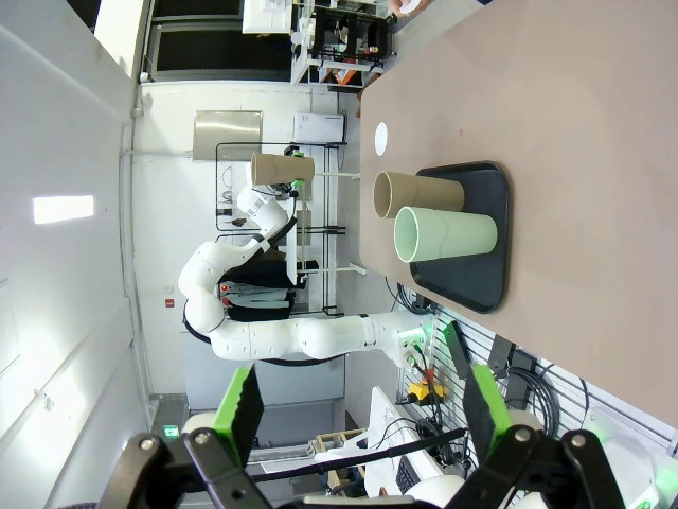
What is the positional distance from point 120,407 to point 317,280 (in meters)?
2.665

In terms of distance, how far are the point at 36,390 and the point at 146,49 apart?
398.0 cm

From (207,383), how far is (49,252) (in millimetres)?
2474

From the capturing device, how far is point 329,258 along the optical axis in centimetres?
442.8

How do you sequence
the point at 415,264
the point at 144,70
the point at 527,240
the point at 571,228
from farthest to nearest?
the point at 144,70 > the point at 415,264 > the point at 527,240 > the point at 571,228

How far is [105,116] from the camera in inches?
122.60

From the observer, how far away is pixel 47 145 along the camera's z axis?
6.925 feet

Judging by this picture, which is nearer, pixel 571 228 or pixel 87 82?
pixel 571 228

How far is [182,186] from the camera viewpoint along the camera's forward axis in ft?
13.520

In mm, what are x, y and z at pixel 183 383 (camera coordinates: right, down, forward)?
(-2034, 1574, 4498)

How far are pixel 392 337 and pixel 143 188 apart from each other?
3.978 meters

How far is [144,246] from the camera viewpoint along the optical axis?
4.133 m

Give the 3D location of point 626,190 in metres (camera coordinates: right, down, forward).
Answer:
(0.339, -0.085, 0.350)

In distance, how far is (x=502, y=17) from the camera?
51.1cm

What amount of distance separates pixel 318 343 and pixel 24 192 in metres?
2.314

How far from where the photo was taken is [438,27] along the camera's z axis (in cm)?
213.5

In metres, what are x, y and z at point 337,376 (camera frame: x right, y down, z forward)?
(-0.025, 1.399, 4.506)

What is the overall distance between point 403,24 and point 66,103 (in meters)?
2.817

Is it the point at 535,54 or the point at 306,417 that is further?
the point at 306,417

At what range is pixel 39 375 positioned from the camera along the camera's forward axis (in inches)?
76.25

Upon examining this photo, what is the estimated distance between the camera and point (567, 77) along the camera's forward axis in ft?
1.349

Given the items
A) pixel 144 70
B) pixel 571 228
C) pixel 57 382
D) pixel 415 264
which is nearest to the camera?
pixel 571 228
